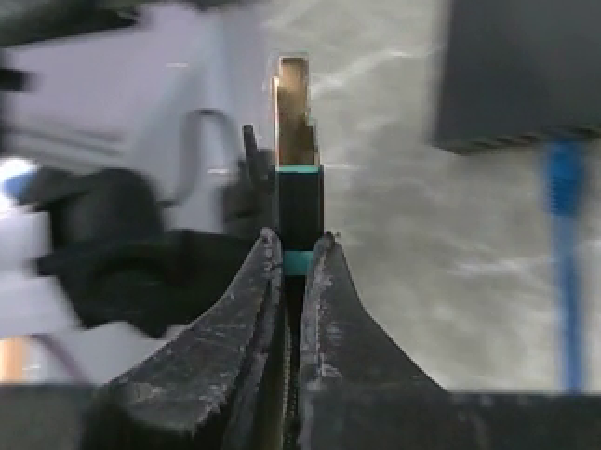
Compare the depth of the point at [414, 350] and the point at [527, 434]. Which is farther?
The point at [414, 350]
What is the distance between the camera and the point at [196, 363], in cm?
9 cm
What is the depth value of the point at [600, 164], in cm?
31 cm
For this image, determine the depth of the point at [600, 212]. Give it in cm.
31 cm
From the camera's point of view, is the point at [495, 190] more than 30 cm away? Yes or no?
Yes
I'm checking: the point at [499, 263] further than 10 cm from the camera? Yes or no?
Yes
